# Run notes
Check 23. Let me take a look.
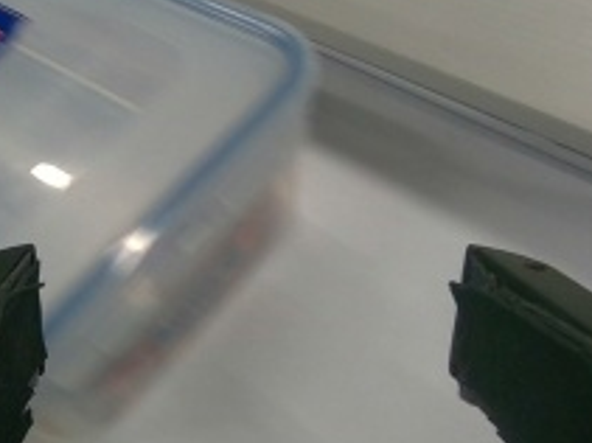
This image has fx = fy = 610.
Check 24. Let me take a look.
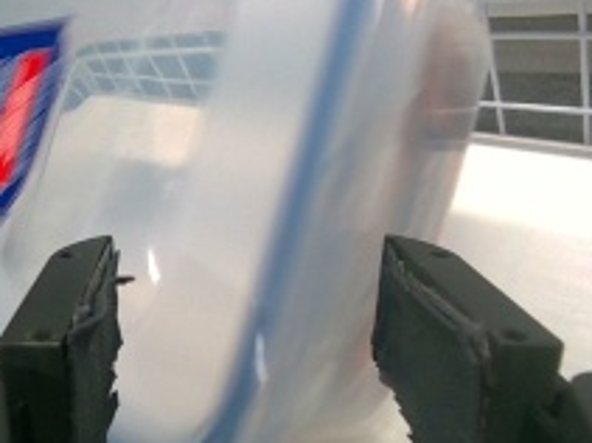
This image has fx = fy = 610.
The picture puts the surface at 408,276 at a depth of ten centimetres.
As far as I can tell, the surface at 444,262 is ten centimetres from the camera.
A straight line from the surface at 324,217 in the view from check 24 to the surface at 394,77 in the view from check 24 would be three centimetres long.
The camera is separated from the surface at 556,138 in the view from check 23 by twenty-one centimetres.
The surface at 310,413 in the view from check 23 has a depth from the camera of seventeen centimetres.
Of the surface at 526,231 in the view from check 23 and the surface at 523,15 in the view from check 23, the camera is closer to the surface at 526,231 in the view from check 23.
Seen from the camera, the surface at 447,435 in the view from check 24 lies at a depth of nine centimetres.
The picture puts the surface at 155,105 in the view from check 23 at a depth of sixteen centimetres.
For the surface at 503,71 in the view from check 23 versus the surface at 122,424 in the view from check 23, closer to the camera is the surface at 122,424 in the view from check 23.
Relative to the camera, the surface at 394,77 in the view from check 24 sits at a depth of thirteen centimetres.
